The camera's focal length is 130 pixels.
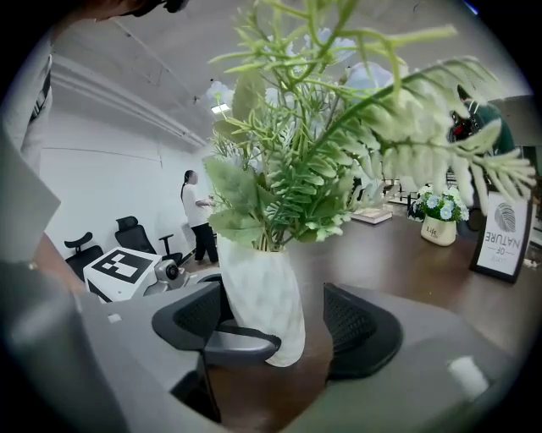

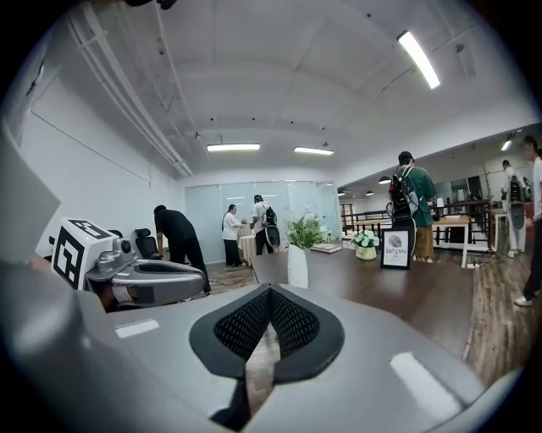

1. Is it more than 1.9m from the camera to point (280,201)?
Yes
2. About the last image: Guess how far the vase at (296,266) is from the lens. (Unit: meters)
0.41m
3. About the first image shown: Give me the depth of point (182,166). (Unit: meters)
2.71m
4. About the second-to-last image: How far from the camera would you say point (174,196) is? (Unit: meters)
2.36m
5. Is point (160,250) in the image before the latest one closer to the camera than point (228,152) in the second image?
Yes
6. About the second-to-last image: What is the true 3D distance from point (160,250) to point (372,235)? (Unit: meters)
2.68m
